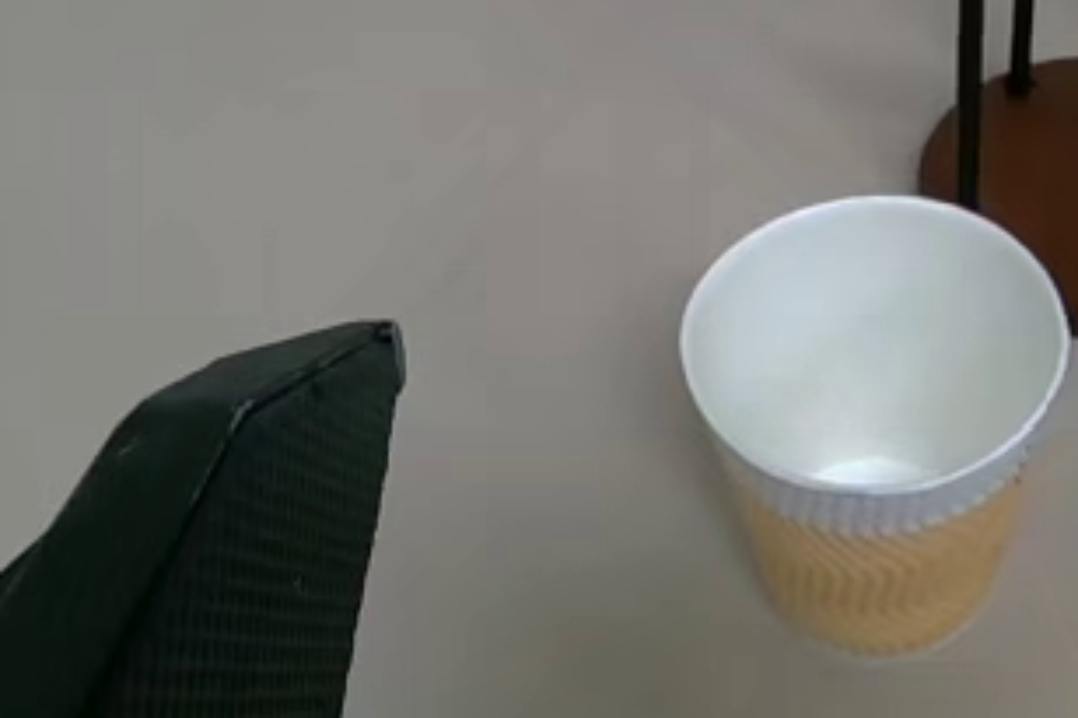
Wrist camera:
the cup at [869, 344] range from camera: 29.7 cm.
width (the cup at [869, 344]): 6.6 cm.
